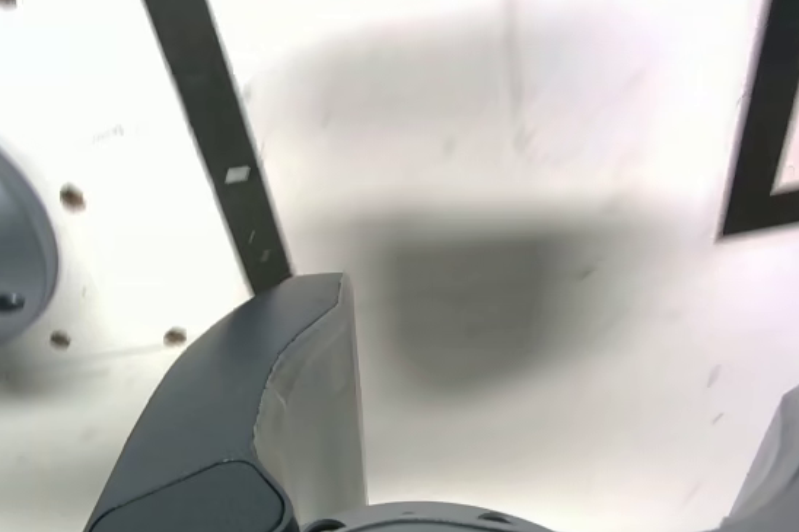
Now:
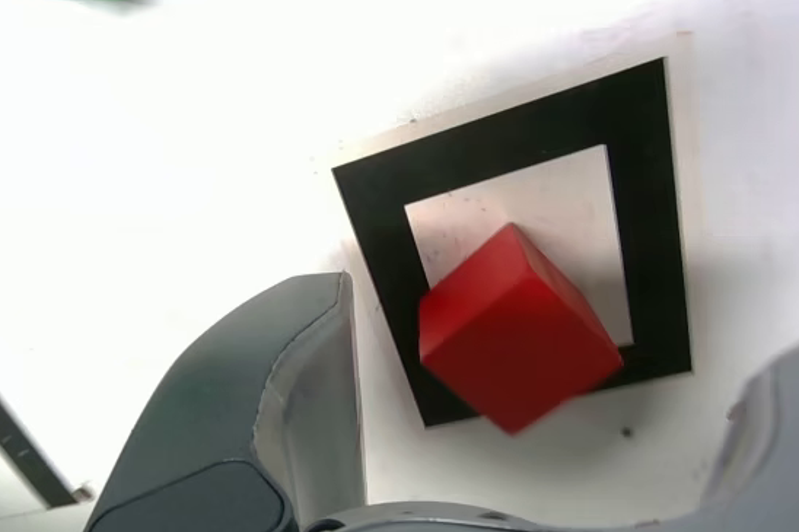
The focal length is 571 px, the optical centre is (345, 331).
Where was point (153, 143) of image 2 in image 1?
out of view
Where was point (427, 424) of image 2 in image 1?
[722, 238]
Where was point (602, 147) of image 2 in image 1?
out of view
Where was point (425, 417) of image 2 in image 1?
[723, 230]
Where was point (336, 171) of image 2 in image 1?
out of view
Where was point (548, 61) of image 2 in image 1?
out of view
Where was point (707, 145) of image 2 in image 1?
out of view
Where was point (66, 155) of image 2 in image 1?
out of view
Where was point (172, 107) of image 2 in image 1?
out of view
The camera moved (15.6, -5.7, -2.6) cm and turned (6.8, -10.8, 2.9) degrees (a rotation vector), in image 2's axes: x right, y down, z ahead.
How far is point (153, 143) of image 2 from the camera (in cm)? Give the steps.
Same point in image 1: out of view, so can't triangulate
Depth ≈ 18.0 cm
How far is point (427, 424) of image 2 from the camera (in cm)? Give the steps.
Same point in image 1: (722, 238)
Lens distortion: small
Without the rotation = (722, 238) rotated by (-6.8, 10.8, -2.9) degrees = (888, 273)
Shift in x = 888 - 427 = 461 px
Pixels from centre = 888 - 345 = 543 px
Depth = (focal length · move right - pixels from centre · move ahead) / shift = (571 · 15.6 - 543 · (-2.6)) / 461 = (8907.6 - (-1411.8)) / 461 = 10319.4 / 461 = 22.4 cm
